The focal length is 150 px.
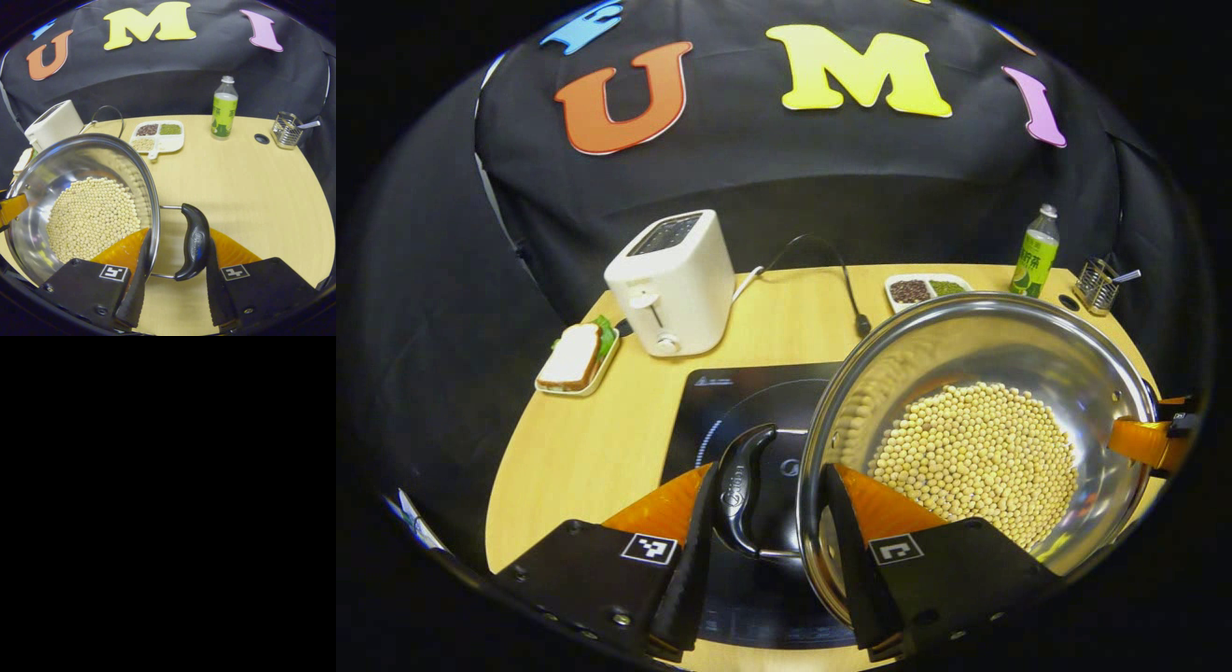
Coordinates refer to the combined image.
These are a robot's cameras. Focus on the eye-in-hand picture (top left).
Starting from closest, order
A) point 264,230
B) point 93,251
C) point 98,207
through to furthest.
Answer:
1. point 93,251
2. point 98,207
3. point 264,230

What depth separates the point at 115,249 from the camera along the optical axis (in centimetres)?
9.9

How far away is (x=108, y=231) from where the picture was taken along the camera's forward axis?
0.177 metres

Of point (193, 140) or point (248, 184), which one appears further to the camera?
point (193, 140)

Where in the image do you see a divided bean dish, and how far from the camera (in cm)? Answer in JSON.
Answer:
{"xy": [155, 135], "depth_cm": 42.9}

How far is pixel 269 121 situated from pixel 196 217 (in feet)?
2.025

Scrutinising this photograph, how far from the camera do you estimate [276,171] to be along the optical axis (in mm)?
334

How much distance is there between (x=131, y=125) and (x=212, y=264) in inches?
20.62

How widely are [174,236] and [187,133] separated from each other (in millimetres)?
349

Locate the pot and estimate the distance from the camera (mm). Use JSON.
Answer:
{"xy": [79, 163], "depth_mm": 227}

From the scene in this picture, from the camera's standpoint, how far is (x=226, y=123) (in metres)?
0.372

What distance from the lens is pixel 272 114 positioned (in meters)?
0.582

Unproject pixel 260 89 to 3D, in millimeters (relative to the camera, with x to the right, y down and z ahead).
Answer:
(410, -405, 485)

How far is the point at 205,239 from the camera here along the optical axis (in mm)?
108

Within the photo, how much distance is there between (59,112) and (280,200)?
716mm

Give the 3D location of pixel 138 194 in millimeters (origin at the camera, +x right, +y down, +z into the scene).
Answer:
(-39, 41, 193)

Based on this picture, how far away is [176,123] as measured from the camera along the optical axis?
47.4 cm

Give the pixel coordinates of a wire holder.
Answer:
(286, 130)

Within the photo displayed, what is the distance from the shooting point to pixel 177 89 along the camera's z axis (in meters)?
0.520

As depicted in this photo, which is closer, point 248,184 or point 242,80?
point 248,184

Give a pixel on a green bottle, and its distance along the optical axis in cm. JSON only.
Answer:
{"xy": [224, 109], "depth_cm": 33.9}
